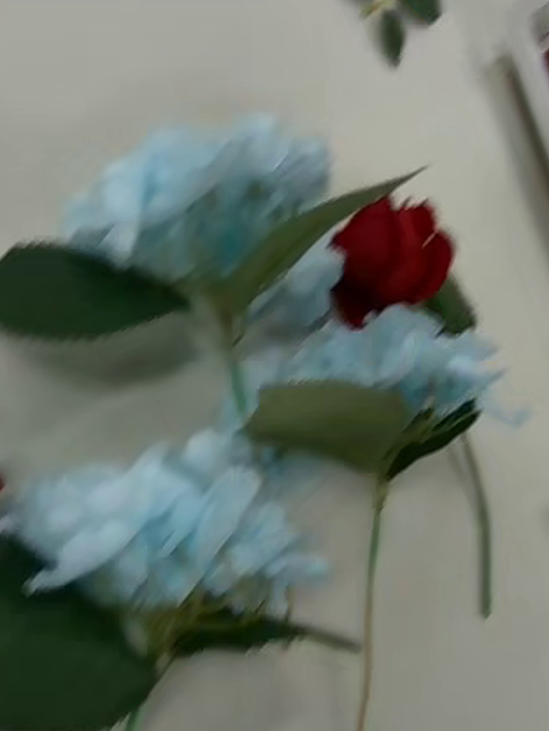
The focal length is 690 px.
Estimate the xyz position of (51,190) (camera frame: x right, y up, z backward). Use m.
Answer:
(-0.119, 0.093, -0.382)

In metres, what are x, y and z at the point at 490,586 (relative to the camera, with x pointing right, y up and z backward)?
(0.159, -0.163, -0.488)

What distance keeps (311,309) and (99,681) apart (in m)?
0.249

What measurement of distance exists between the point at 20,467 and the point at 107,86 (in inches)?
8.94

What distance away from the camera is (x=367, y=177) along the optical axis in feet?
1.698

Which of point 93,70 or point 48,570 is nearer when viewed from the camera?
point 48,570

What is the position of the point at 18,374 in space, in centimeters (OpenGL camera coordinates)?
(-12.7, -0.5, -34.9)

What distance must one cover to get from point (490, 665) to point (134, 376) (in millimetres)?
325

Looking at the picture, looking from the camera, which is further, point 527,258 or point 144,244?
point 527,258

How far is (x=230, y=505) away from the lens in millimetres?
290

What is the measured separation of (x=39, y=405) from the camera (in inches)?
13.76

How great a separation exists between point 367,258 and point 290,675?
0.835 ft

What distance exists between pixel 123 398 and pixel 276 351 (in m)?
0.105

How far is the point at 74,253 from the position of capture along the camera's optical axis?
1.197 ft

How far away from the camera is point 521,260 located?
600mm

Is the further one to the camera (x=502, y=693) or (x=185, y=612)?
(x=502, y=693)

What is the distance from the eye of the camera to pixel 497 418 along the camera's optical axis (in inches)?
21.05

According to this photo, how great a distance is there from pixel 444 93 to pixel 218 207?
0.346 metres

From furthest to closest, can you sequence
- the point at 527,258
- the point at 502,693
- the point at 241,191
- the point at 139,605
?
the point at 527,258, the point at 502,693, the point at 241,191, the point at 139,605

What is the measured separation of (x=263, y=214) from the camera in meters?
0.352

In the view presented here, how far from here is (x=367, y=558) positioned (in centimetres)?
43.5

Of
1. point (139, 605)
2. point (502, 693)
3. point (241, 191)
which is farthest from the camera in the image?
point (502, 693)

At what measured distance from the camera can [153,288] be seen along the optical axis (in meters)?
0.359
